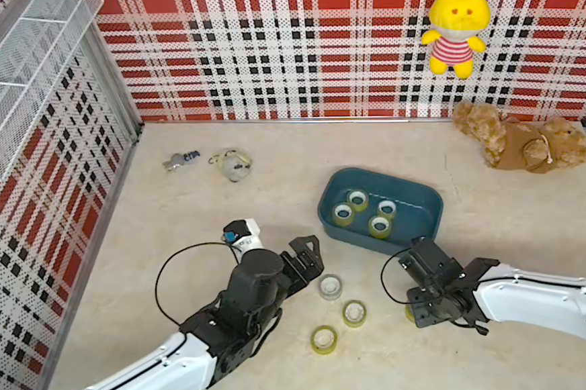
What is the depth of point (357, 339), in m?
0.893
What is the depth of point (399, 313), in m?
0.925
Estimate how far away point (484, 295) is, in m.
0.631
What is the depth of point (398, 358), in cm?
87.2
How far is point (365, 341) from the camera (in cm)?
89.5
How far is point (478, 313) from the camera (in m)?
0.652
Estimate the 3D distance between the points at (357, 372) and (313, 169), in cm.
46.6
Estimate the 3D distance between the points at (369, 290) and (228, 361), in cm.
39.7
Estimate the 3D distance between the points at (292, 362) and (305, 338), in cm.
4.7
